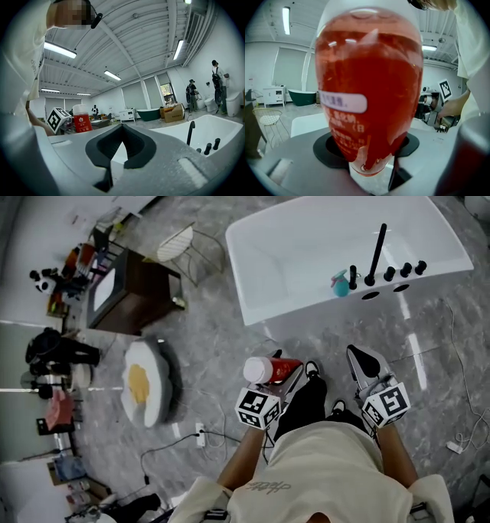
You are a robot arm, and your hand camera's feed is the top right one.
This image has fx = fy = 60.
Question: Estimate depth: pixel (314,80). Roughly is fine. Use a full sentence.
Answer: From the viewpoint of this photo, pixel (314,80) is 243 centimetres away.

Question: What's the distance to pixel (312,111) from the camera position? Roughly is fine. Use a full sentence.
Answer: Looking through the camera, pixel (312,111) is about 160 centimetres away.

Question: Based on this photo, what's the distance between pixel (310,99) and pixel (310,108)? Roughly is fine. Use a full sentence.
Answer: Taking depth into account, pixel (310,99) and pixel (310,108) are 55 centimetres apart.

Question: Which of pixel (312,88) and pixel (310,99) is the camera farther from? Use a full sentence.
Answer: Of pixel (312,88) and pixel (310,99), the more distant from the viewpoint is pixel (312,88).

Question: So how far away from us is pixel (310,108) in this picture? Roughly is fine. Use a full sentence.
Answer: Judging by eye, pixel (310,108) is 175 centimetres from the camera.

Question: What's the length of the vector from pixel (314,80) to pixel (312,111)? Roughly is fine. Use a full sentence.
Answer: The straight-line distance between pixel (314,80) and pixel (312,111) is 181 centimetres.

